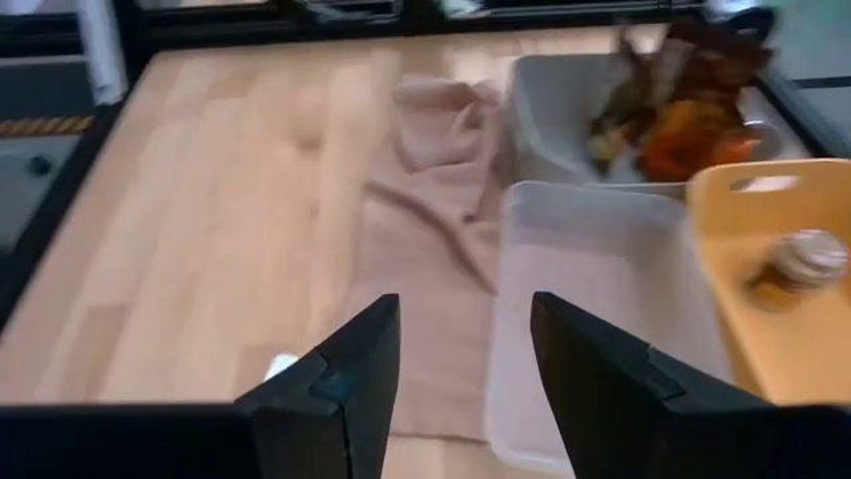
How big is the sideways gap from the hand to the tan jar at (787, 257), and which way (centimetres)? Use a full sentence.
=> Measured left/right from the fingertips, the tan jar at (787, 257) sits 24 centimetres to the right.
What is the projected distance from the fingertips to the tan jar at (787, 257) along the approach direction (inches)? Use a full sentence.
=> Looking down the gripper's axis, the fingertips are behind the tan jar at (787, 257) by 7 inches.
